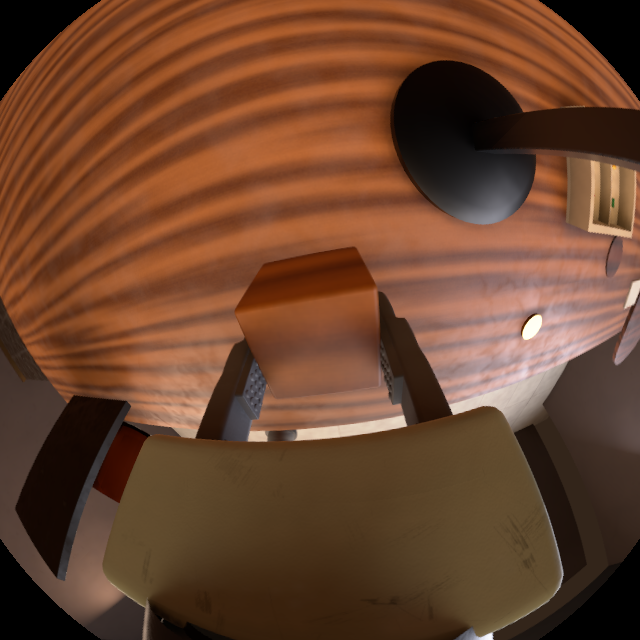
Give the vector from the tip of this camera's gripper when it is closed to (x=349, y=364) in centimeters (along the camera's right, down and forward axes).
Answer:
(1.2, 2.6, -4.5)

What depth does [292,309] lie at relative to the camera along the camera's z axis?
0.08 meters

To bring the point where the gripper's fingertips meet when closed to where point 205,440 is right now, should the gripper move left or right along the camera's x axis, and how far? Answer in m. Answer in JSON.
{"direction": "left", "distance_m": 0.026}

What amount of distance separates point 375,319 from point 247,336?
46 millimetres

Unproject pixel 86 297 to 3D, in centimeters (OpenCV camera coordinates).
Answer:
(-40.0, -3.9, 25.6)

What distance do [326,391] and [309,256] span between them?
0.06m

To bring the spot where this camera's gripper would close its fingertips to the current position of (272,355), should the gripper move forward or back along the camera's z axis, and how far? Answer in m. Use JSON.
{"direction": "back", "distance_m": 0.047}

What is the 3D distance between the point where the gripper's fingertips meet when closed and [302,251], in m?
0.12

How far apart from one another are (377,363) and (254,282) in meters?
0.06

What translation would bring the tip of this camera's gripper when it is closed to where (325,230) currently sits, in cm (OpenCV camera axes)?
(0.6, -8.0, 8.7)

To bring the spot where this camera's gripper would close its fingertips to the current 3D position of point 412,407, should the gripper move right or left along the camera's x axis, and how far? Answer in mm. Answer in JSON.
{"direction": "right", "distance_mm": 27}

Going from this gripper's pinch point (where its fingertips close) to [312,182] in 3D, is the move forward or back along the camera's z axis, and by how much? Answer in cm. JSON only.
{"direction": "forward", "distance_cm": 6.1}

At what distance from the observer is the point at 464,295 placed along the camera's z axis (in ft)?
0.85

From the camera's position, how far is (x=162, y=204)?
0.20 metres

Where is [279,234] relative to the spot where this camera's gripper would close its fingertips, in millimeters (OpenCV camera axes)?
(-41, -78, 89)

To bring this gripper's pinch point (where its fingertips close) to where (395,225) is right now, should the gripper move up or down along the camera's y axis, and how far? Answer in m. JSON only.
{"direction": "up", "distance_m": 0.088}

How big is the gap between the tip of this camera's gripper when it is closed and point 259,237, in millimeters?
133

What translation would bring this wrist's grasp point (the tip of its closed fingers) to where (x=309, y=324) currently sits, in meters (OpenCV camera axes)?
(-0.003, 0.011, -0.055)

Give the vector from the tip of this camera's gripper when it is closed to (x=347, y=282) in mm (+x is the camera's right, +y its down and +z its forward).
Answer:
(9, -4, -57)

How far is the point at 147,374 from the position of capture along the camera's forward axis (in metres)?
0.35
